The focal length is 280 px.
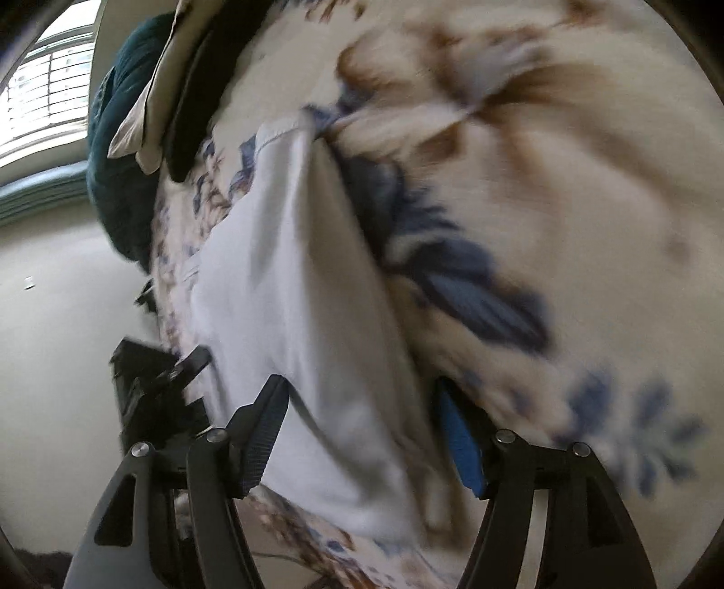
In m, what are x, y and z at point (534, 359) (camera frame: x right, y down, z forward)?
(0.057, 0.015, 0.079)

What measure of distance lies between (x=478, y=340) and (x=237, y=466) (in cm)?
8.9

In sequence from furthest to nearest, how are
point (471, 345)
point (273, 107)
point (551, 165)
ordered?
point (273, 107), point (471, 345), point (551, 165)

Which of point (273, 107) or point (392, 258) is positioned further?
point (273, 107)

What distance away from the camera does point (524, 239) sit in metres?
0.073

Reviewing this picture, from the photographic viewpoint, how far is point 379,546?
0.159m

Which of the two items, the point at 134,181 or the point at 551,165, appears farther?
the point at 134,181

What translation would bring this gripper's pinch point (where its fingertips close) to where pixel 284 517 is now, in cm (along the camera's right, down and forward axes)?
(-10.4, 24.3, 17.2)

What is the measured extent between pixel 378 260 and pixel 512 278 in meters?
0.057

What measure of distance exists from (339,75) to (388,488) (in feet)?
0.684

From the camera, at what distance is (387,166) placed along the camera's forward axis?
0.104 meters

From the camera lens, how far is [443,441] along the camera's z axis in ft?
0.378

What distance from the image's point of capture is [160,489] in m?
0.057

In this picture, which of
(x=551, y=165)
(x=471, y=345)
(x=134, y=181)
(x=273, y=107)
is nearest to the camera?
(x=551, y=165)

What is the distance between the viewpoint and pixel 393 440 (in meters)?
0.109

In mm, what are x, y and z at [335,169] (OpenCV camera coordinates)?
(-11, -66, 117)

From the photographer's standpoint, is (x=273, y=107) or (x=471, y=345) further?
(x=273, y=107)

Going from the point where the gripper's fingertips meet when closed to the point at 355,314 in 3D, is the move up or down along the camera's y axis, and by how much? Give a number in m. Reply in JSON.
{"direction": "up", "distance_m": 0.036}

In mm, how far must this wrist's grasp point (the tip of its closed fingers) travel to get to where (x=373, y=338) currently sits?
33

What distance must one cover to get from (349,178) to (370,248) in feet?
0.115

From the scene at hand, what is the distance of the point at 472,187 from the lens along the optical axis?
8.2 cm

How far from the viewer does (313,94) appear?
0.412 feet

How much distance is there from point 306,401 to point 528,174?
0.120m

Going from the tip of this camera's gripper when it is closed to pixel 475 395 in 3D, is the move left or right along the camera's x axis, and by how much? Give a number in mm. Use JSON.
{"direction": "right", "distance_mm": 43}

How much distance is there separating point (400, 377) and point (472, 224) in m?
0.066

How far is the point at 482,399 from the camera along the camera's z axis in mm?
95

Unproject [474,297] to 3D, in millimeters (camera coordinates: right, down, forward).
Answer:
(40, -5, 91)
